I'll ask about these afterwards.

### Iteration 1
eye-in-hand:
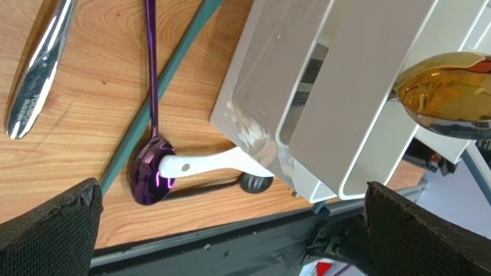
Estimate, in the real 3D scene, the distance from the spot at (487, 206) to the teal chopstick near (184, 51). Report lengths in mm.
756
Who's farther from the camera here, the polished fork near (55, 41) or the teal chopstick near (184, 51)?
teal chopstick
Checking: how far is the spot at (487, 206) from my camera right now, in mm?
847
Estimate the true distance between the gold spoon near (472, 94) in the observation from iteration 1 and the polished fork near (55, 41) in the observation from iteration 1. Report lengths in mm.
188
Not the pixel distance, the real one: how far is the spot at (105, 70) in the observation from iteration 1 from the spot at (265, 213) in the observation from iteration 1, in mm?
284

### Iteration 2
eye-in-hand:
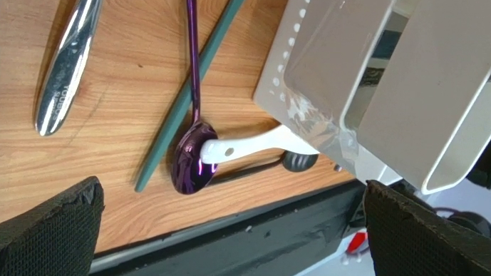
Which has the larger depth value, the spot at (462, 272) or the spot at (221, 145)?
spot at (221, 145)
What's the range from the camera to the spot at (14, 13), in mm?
173
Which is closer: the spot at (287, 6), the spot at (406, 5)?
spot at (406, 5)
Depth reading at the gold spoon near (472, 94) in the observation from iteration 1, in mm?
181
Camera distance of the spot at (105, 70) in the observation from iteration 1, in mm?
257

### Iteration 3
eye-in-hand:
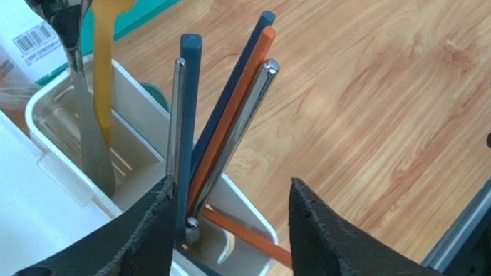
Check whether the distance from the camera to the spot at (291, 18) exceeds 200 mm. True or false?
true
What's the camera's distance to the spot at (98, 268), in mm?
78
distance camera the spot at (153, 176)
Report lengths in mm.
247
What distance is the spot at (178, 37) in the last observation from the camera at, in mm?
355
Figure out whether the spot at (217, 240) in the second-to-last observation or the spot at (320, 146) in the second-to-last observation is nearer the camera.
spot at (320, 146) in the second-to-last observation
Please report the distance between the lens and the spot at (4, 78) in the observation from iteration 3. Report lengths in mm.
301
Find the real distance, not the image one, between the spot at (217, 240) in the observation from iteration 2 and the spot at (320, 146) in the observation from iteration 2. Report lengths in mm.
158
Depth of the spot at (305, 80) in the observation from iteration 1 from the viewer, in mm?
249
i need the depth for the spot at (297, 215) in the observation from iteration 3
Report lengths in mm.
124
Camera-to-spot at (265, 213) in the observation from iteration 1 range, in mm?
495
